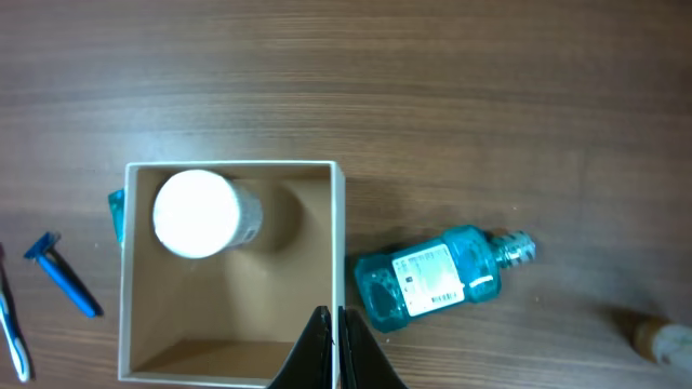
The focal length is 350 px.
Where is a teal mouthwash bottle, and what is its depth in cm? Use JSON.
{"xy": [438, 275], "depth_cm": 32.7}
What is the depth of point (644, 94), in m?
0.37
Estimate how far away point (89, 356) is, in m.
0.40
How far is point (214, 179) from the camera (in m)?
0.32
